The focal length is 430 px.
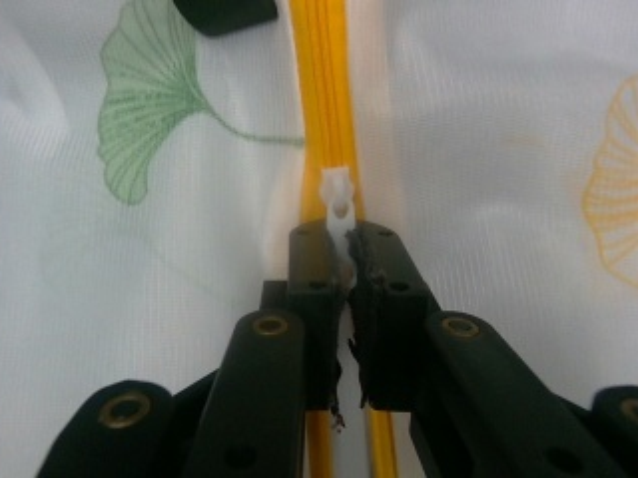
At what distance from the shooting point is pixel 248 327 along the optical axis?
69 millimetres

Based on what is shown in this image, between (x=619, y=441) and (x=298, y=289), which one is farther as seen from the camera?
(x=298, y=289)

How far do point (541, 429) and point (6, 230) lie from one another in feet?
0.430

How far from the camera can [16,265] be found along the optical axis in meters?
0.113

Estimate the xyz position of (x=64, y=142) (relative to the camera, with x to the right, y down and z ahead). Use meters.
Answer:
(-0.074, -0.028, 0.121)

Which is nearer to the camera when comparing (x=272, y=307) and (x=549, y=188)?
(x=272, y=307)

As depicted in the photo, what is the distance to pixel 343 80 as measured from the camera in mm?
106

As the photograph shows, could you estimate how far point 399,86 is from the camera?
0.361 feet

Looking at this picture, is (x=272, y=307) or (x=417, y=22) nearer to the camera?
(x=272, y=307)

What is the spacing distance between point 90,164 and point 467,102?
0.111 m

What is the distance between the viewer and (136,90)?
12.3 cm

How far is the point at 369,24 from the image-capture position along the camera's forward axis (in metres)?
0.110

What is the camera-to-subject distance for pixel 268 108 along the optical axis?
4.51 inches

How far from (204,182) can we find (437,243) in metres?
0.068

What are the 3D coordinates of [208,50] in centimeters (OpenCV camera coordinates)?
(-3.3, -5.6, 12.7)

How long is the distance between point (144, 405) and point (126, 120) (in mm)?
93

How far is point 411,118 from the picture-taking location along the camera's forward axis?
0.114m
